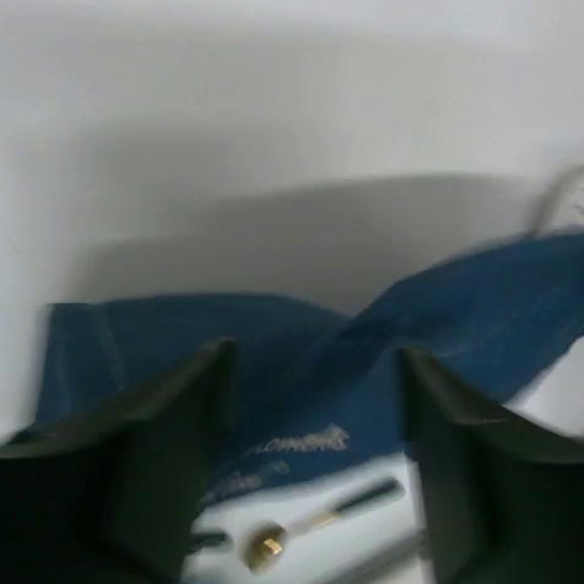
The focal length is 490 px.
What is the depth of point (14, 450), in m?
0.065
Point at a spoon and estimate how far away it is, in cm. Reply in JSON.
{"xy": [265, 547], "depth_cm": 45.5}
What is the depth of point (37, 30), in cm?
26.1
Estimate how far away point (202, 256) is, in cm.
34.5
